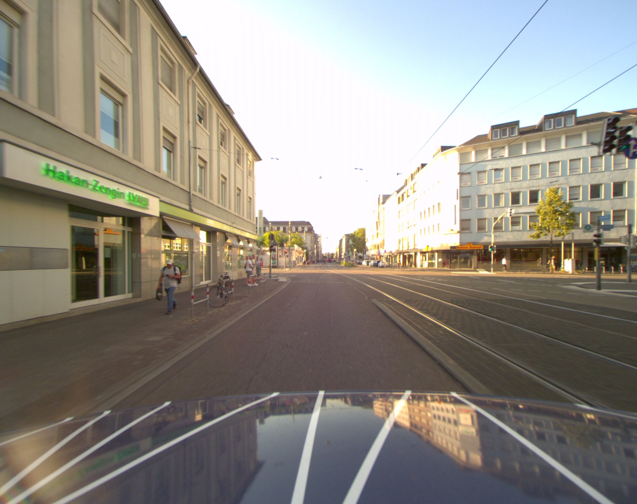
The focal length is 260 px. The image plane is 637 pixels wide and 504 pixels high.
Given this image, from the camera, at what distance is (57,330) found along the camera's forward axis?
5987mm

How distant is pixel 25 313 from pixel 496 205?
46923 mm

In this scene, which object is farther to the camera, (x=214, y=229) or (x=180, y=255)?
(x=214, y=229)

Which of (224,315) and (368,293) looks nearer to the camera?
(224,315)

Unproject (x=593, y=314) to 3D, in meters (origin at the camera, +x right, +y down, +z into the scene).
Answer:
(7.72, 1.76, 7.01)

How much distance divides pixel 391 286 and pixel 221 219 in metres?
11.2

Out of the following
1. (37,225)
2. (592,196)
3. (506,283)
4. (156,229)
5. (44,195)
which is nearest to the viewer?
(44,195)

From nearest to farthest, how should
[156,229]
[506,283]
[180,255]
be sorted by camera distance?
1. [156,229]
2. [180,255]
3. [506,283]

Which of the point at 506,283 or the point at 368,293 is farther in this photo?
the point at 506,283

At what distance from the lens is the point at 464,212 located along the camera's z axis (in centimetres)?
3404

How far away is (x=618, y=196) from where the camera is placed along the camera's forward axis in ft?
97.2

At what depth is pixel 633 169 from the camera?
27234 mm

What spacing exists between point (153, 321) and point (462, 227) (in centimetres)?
3651

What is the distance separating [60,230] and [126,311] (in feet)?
9.60

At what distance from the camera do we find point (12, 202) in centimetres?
560

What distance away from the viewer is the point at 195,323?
673 cm

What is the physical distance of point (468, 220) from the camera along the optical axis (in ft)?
111

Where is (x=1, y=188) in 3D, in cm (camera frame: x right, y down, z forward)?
(-605, -120, 504)

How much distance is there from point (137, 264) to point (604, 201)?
141 ft

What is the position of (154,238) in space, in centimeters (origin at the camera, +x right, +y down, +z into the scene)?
(-631, -49, 999)

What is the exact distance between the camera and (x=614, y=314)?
680cm

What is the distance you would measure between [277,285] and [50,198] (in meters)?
11.3

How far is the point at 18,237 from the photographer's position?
567 cm
